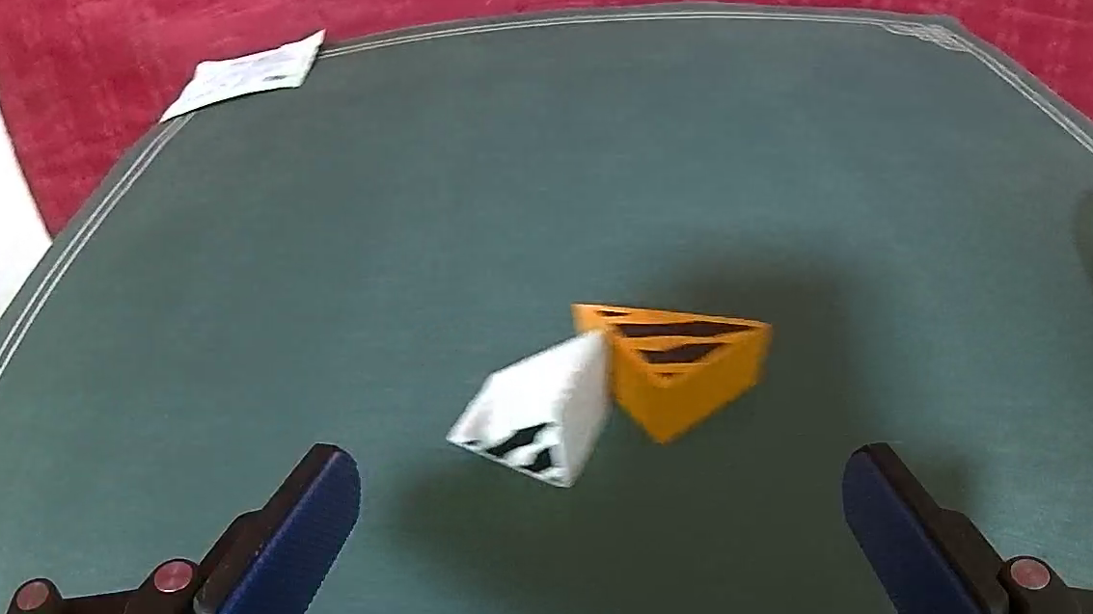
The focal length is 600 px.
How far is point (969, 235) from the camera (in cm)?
24.7
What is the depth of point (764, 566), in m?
0.144
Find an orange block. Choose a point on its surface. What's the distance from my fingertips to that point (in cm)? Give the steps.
Where the fingertips would meet: at (604, 431), depth ~ 13.1 cm
Orange block: at (678, 365), depth ~ 16.2 cm
Forward = object depth - fingertip depth = 16.2 - 13.1 = 3.1 cm
Right of the fingertips ~ 2.0 cm
Down from the fingertips ~ -1.0 cm
Straight-line distance = sqrt(forward**2 + right**2 + down**2) = sqrt(3.1**2 + 2.0**2 + (-1.0)**2) = 3.8 cm
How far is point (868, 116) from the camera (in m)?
0.337
